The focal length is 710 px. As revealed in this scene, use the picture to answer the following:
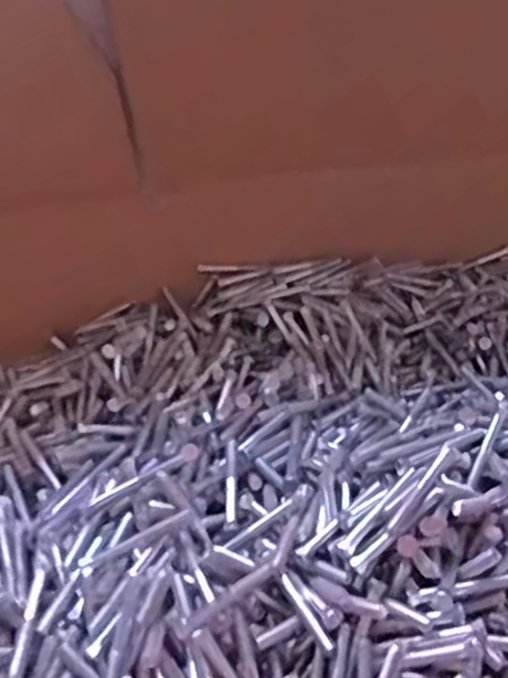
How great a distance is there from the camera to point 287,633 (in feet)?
1.124

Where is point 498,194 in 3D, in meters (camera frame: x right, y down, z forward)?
(0.217, -0.128, 0.600)

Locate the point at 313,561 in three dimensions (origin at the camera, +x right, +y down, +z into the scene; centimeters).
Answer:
(3.1, 10.8, 35.6)

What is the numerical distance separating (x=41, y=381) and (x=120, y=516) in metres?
0.185

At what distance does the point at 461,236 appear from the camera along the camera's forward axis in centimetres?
61.7

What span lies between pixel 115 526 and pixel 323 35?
36.2 cm

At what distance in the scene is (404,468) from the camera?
37.2cm

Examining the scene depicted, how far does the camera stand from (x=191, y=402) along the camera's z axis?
475 millimetres

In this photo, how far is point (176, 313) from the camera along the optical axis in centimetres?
57.1

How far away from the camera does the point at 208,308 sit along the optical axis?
22.45 inches

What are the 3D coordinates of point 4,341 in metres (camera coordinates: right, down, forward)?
(-0.186, 0.000, 0.590)

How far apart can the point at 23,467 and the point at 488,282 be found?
376 millimetres

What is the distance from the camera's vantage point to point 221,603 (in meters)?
0.343

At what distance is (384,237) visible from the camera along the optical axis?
0.611m

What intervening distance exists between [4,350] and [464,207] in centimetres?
39.5

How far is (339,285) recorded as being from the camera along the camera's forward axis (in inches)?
22.08
